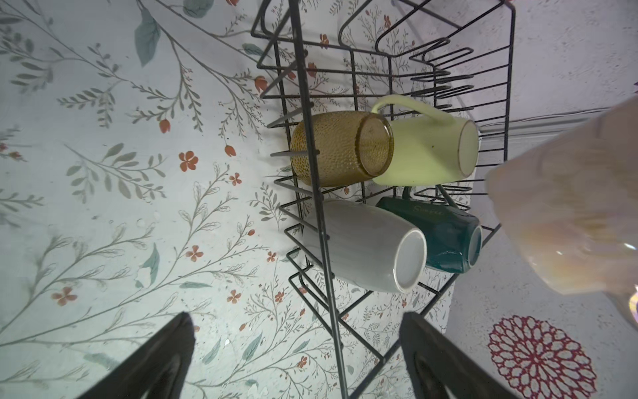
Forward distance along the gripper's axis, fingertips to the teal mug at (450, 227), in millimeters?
145 mm.
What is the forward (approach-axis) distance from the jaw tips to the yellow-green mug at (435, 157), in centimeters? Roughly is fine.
16 cm.
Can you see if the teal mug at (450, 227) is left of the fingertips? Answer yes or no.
No.
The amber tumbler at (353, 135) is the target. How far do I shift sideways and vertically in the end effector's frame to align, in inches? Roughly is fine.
Right by 2 in, then up by 2 in.
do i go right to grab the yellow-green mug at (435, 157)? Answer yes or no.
Yes.
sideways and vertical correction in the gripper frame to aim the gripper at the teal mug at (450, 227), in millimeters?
Right by 172 mm, then down by 52 mm.
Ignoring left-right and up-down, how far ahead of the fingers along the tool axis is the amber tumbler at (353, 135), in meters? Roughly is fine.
0.12 m.
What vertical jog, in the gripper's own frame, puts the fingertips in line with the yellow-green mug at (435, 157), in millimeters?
Up by 21 mm.
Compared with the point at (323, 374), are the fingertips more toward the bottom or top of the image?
Top.
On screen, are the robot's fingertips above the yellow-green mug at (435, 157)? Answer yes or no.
No.
